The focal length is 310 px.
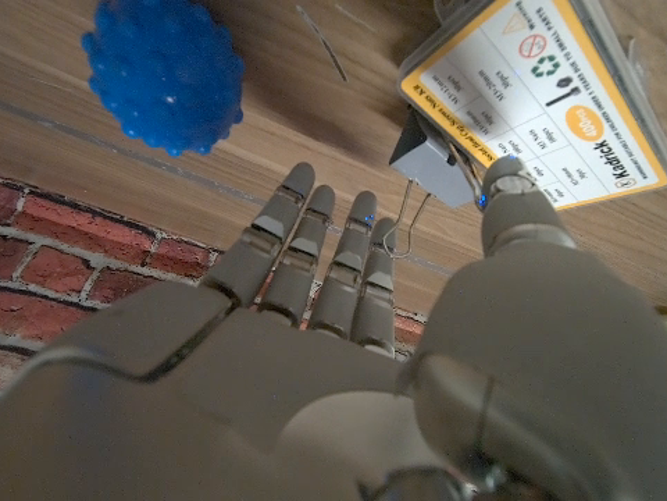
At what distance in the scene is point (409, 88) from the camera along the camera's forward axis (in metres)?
0.135

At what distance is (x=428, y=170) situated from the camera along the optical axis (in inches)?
6.25

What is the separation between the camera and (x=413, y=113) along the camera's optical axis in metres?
0.154

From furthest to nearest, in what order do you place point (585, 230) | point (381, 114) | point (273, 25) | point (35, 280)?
point (35, 280) → point (585, 230) → point (381, 114) → point (273, 25)

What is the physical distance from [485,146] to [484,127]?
13 millimetres

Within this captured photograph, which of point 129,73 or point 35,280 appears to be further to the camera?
point 35,280

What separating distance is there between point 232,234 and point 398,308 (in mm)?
351

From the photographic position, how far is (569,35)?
101 mm

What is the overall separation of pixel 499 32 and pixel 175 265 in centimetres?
54.5

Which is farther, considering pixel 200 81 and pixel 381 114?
pixel 381 114

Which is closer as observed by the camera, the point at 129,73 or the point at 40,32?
the point at 129,73

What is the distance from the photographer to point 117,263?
0.512m

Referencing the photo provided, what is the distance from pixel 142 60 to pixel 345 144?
112mm

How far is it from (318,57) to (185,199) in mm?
279

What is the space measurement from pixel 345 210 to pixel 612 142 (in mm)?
191

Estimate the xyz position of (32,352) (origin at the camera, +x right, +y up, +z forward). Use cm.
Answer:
(-41.4, -13.1, 44.4)

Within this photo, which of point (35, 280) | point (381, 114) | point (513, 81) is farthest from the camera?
point (35, 280)

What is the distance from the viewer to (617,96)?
0.113 metres

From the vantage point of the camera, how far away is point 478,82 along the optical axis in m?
0.124

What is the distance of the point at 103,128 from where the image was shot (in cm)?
26.7

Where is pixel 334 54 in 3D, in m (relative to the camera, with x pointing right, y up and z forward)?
(0.001, 0.082, 0.144)

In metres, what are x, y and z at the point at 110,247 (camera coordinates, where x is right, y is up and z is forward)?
(-0.359, 0.004, 0.518)

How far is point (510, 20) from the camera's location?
102 millimetres
